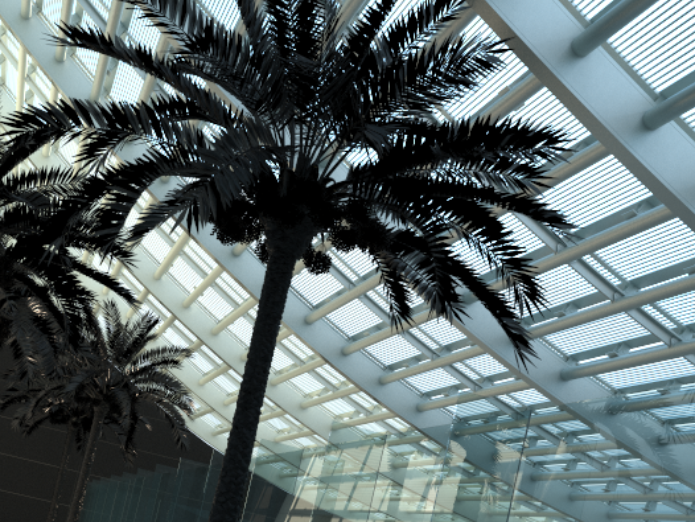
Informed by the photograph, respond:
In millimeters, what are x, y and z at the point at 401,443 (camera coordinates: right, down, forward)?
(459, 1525, 9690)

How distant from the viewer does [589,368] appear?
16.7m

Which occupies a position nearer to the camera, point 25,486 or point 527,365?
point 527,365

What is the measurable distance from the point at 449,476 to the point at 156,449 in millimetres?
33916

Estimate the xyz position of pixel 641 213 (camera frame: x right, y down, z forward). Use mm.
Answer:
(3184, -474, 13070)

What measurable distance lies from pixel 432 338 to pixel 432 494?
38.6 ft

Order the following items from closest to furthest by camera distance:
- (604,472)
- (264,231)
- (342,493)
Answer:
(604,472)
(342,493)
(264,231)

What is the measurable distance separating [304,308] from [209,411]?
14.8 m

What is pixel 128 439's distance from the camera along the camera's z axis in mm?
30020

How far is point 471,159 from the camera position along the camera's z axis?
1099 centimetres

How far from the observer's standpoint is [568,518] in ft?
21.4

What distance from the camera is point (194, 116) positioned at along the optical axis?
11.3 metres

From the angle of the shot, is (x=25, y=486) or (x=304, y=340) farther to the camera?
(x=25, y=486)

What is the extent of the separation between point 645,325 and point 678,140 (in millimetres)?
3739

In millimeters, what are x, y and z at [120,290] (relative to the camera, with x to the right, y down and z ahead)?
(-3119, 394, 15991)

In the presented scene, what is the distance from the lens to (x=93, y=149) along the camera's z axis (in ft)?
38.1

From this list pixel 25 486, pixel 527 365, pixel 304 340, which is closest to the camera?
pixel 527 365

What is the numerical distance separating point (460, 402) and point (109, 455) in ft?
111

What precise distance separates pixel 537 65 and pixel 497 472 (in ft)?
16.9

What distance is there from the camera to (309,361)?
2594 cm

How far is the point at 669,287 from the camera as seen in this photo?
531 inches

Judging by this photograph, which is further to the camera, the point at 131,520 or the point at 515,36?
the point at 131,520

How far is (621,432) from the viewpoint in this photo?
20.6 ft
